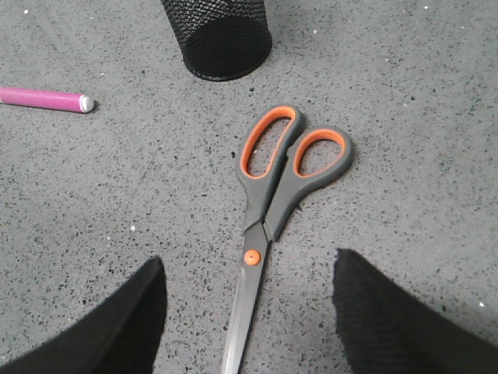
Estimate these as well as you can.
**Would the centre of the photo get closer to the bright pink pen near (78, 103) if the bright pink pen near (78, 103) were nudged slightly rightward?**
yes

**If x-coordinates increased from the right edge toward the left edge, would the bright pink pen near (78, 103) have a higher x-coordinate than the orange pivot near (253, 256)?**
yes

